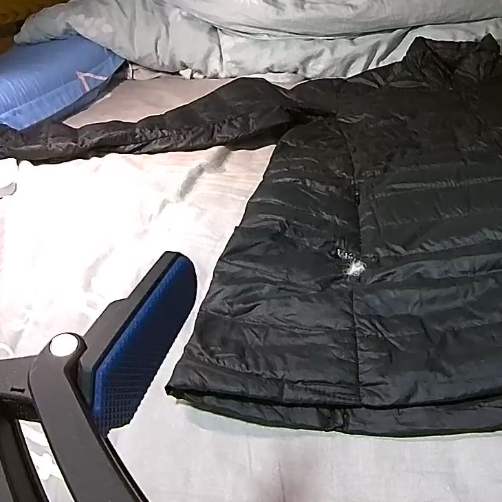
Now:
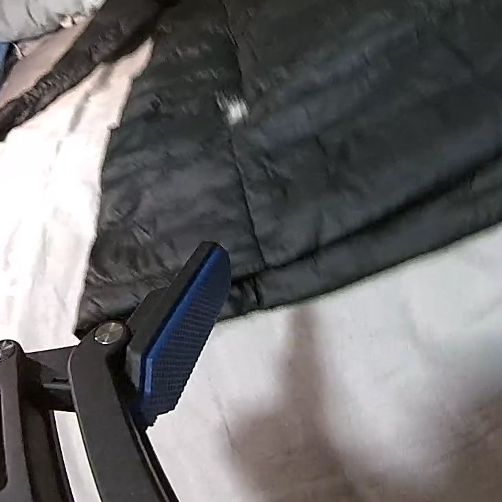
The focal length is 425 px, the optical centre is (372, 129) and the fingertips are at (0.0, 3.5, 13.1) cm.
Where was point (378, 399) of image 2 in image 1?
out of view
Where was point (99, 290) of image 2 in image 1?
[203, 365]
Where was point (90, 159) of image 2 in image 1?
[198, 236]
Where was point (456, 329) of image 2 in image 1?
[483, 486]
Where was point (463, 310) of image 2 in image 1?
[491, 477]
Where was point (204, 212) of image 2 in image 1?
[316, 344]
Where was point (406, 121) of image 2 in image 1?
[495, 335]
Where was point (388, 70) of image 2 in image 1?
[489, 286]
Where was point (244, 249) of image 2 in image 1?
[347, 385]
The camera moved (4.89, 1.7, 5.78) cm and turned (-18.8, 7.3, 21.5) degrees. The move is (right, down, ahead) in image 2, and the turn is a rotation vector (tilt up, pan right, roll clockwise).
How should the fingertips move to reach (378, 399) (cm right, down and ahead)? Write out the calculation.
Match in image 1: out of view, so can't triangulate
Depth by eye ≈ 12.2 cm
Right of the camera ≈ 0.2 cm
Down from the camera ≈ 9.1 cm
Offset = (right, down, depth) - fingertips = (0.2, 9.1, 12.2) - (0.0, 3.5, 13.1) = (0.2, 5.6, -0.9) cm
Would the fingertips close on that exact spot? no
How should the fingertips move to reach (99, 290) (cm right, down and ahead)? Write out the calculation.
Match in image 1: (203, 365)
Lens distortion: too large to triangulate
Depth by eye ≈ 14.7 cm
Right of the camera ≈ -11.9 cm
Down from the camera ≈ 7.0 cm
Offset = (right, down, depth) - fingertips = (-11.9, 7.0, 14.7) - (0.0, 3.5, 13.1) = (-11.9, 3.5, 1.6) cm
Would the fingertips close on that exact spot? no
